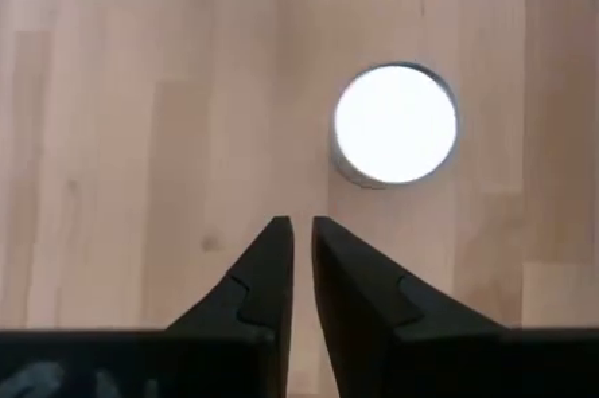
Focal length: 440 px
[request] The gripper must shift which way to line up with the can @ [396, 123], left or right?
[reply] right
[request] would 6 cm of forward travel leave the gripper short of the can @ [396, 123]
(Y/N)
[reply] Y
